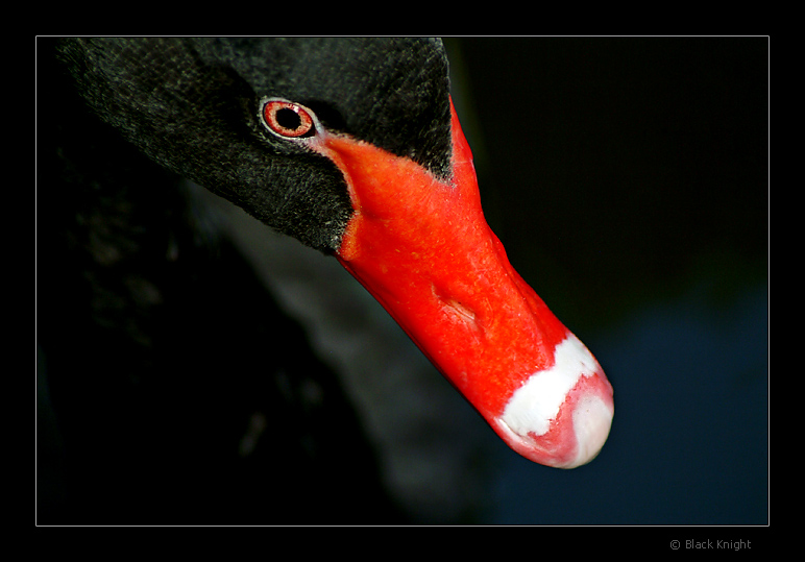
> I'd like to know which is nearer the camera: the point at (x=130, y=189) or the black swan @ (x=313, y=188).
The black swan @ (x=313, y=188)
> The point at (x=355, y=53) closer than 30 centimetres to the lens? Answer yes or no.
Yes
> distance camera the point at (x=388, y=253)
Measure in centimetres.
20 centimetres
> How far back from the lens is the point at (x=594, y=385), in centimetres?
21 centimetres
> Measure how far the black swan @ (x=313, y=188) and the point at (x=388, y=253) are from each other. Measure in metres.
0.02 metres
